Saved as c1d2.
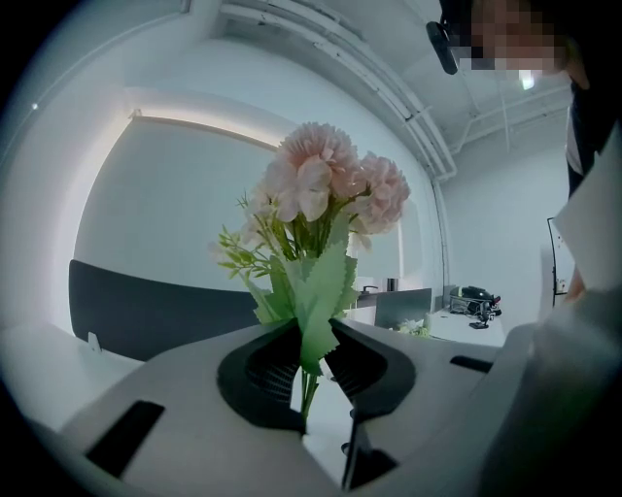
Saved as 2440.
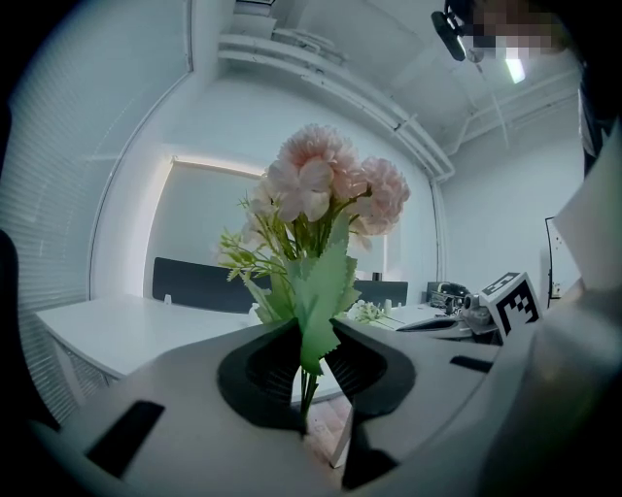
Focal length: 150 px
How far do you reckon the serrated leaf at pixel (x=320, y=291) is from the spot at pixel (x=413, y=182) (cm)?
The distance is about 231.0 cm.
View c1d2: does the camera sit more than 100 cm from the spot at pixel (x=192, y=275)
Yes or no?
No
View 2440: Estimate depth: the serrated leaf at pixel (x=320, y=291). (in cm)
The serrated leaf at pixel (x=320, y=291) sits about 9.2 cm away.
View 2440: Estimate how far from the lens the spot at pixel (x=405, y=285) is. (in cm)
Its depth is about 120.2 cm.
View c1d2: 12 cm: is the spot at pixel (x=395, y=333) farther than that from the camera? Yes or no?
No
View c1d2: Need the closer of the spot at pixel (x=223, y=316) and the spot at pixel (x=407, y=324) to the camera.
The spot at pixel (x=223, y=316) is closest.
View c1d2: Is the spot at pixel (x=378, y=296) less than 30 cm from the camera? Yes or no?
No
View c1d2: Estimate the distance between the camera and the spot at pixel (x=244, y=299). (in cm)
Around 36.3 cm.
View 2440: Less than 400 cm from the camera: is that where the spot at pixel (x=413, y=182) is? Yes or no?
Yes
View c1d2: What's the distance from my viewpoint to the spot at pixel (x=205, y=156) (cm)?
The depth is 48.3 cm.
